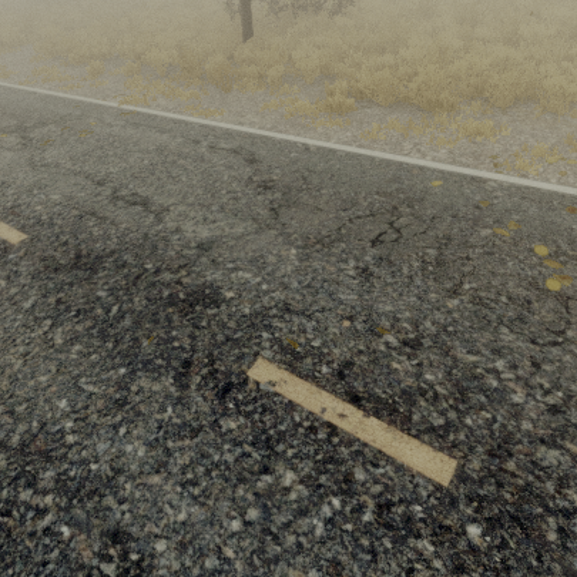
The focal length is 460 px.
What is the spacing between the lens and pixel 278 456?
3.05 metres

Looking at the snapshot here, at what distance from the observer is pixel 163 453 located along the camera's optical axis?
3.16 meters

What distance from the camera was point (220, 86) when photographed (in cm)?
936

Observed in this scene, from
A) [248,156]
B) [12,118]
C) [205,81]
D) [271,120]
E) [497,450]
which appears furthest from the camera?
[205,81]

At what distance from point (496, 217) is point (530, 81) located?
401cm

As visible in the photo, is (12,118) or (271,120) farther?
(12,118)

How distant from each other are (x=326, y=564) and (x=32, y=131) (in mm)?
8418

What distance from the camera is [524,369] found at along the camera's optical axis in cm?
326

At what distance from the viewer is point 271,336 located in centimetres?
375

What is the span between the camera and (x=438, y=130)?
21.4 ft

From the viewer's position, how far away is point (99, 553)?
280 centimetres

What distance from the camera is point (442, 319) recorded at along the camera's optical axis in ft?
12.0

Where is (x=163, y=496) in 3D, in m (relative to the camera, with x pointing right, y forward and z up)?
(-0.76, 2.97, -1.23)

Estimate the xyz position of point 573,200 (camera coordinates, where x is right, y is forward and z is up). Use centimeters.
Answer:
(300, 471, 94)

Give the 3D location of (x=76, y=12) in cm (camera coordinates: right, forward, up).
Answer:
(-942, 1865, 1225)

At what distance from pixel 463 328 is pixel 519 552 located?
148 cm

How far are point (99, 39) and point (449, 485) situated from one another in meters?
14.9

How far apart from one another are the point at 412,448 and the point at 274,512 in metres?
0.91

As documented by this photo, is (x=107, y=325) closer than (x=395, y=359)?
No

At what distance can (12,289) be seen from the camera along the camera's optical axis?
4.61m

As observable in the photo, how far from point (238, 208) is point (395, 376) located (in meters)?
2.78

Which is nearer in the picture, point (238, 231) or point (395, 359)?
point (395, 359)

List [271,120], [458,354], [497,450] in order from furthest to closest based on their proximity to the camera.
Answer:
[271,120] > [458,354] > [497,450]
